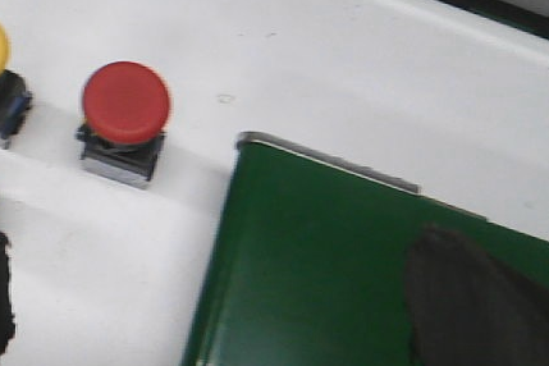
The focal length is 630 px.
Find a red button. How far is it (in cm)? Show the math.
Location: (126, 100)
Edge pixels: (82, 103), (169, 103)
Size in pixels = 169 - 82 = 87 px
Actual size ≈ 3.6 cm
Distance = focal length * actual size / size in pixels = 630 * 3.6 / 87 = 26.1 cm
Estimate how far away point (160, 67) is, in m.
0.358
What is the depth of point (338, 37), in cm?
38.2
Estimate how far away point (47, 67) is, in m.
0.348
